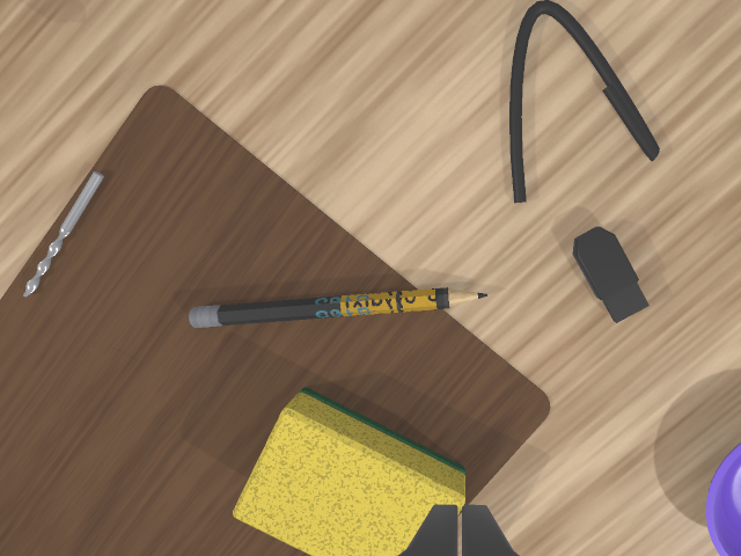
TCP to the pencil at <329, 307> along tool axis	4.5 in
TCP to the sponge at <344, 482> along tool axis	3.7 in
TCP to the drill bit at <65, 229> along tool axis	4.7 in
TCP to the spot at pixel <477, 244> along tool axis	4.8 in
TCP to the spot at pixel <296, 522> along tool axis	3.7 in
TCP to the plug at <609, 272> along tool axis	4.4 in
